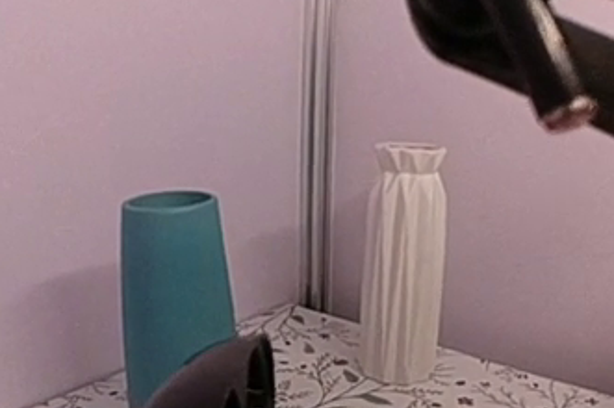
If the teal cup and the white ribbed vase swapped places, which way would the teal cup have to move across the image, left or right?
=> Right
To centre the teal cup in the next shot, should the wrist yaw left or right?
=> Left
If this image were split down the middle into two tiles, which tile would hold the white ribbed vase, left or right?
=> Right
